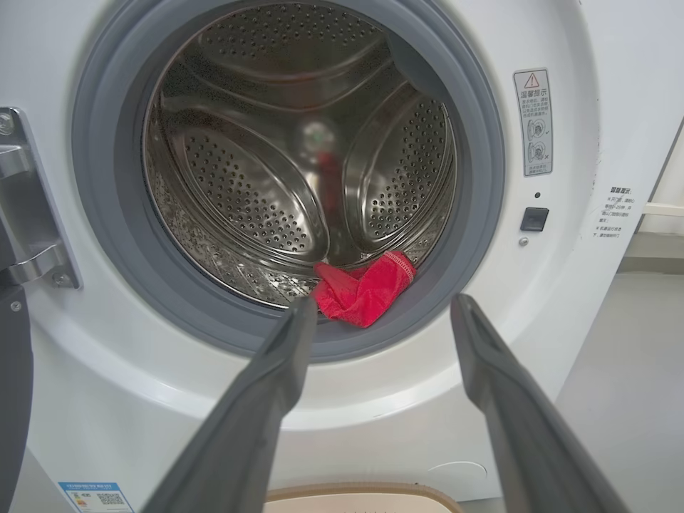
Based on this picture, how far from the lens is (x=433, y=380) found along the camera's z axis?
36.9 cm

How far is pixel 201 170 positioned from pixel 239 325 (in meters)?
0.352

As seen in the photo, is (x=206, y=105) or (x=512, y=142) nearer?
(x=512, y=142)

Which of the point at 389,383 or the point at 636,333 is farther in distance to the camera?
the point at 636,333

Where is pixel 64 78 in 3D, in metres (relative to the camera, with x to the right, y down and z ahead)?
(-0.180, -0.116, 0.231)

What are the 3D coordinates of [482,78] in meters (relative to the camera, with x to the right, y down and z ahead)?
(0.101, -0.129, 0.233)

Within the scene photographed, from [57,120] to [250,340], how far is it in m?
0.228

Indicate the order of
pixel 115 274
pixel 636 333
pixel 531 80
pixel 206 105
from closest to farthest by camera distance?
pixel 531 80, pixel 115 274, pixel 206 105, pixel 636 333

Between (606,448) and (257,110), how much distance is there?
850mm

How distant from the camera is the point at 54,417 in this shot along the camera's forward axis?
355 millimetres

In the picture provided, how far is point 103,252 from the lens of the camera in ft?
0.962

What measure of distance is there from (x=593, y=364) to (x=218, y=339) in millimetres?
844

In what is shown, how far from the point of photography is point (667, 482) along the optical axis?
49.7 cm

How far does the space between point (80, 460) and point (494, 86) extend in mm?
544

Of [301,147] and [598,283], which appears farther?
[301,147]

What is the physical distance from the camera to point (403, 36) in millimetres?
222

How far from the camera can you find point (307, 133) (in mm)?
611

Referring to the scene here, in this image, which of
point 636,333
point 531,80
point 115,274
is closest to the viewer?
point 531,80

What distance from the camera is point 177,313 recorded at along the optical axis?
32.4 cm

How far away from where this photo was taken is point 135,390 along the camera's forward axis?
34.4cm

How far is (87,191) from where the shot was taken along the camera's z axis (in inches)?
10.53

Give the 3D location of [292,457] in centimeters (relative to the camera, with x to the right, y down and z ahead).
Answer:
(-5.5, 22.6, 39.7)

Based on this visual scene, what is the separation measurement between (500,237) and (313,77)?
404 mm
